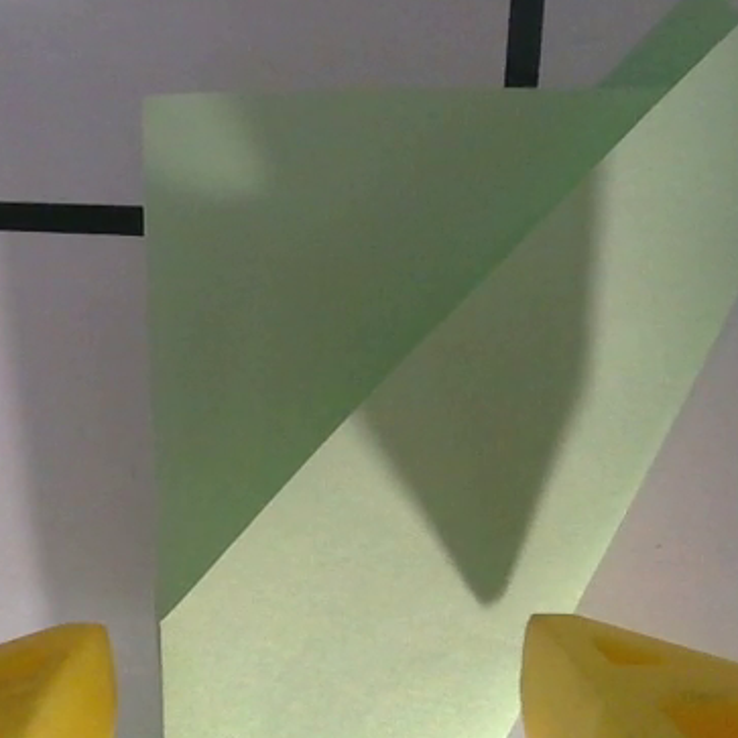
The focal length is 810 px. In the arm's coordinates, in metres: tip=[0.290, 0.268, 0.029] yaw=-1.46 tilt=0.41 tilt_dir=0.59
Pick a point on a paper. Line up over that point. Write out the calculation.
Paper: at (440, 308)
Going straight down, the gripper lands at: (318, 653)
Gap right in the picture: about 0.015 m
Gap up in the picture: about 0.041 m
Picture right, in the arm's axes = (cos(yaw), sin(yaw)) = (cos(-1.46), sin(-1.46)) = (0.111, -0.994)
Picture up, in the arm's axes = (-sin(yaw), cos(yaw)) = (0.994, 0.111)
Move = gap right * picture right + gap up * picture up = 0.015 * (0.111, -0.994) + 0.041 * (0.994, 0.111) = (0.042, -0.010) m
Goal = tip + move = (0.290, 0.268) + (0.042, -0.010) = (0.332, 0.258) m
Length of the move = sqrt(0.042^2 + (-0.010)^2) = 0.043 m
Lined up before the move (within 0.02 m)? 0.043 >= 0.02, so no
